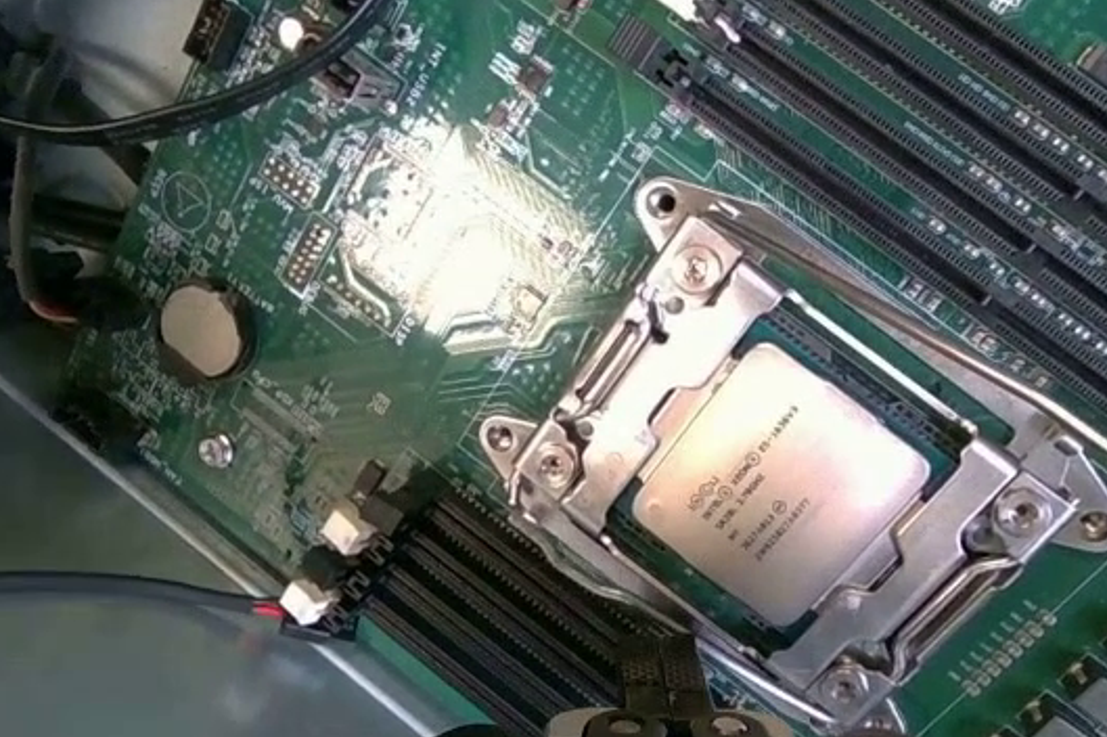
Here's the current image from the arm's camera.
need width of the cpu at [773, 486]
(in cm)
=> Around 3.8 centimeters, I'd say.
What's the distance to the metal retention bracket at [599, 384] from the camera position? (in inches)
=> About 6.0 inches from the camera.
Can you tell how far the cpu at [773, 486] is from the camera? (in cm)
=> 14.5 centimeters from the camera.
